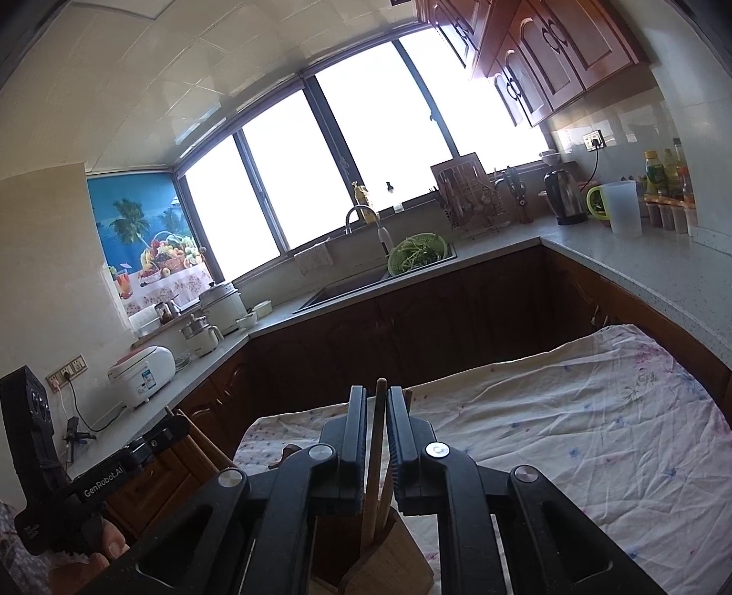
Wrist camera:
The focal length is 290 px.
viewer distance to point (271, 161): 1.89 meters
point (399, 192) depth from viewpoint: 1.73 meters
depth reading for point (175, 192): 1.97 meters
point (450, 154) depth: 1.60 meters
